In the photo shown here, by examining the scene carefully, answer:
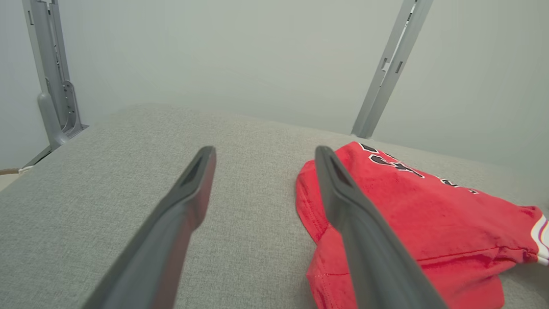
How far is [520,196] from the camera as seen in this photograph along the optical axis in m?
0.468

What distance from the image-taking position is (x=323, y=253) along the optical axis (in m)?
0.231

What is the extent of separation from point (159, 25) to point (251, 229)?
0.685 meters

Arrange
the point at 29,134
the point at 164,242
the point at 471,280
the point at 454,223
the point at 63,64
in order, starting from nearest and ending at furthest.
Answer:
the point at 164,242
the point at 471,280
the point at 454,223
the point at 29,134
the point at 63,64

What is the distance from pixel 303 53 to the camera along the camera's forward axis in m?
0.728

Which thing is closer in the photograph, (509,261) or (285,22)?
(509,261)

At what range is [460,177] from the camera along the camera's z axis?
0.474 metres

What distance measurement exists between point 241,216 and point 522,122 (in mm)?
1052

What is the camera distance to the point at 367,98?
80.5 centimetres

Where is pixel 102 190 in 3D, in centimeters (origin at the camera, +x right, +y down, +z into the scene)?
(-20.0, 4.2, 27.7)

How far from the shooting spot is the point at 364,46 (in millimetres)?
720

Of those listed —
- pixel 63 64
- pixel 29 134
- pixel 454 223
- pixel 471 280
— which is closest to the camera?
pixel 471 280

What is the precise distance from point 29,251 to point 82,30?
754mm

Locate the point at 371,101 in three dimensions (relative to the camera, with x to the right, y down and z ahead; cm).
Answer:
(30.9, -16.9, 81.0)

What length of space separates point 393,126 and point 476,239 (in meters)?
0.667

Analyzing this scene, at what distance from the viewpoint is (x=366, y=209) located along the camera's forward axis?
77mm

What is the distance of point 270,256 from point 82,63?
0.872m

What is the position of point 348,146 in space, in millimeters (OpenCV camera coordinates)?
(106, -12, 368)

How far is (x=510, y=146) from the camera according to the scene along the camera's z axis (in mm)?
897

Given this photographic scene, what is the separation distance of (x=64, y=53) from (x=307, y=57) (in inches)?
30.26

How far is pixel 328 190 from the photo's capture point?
3.54 inches
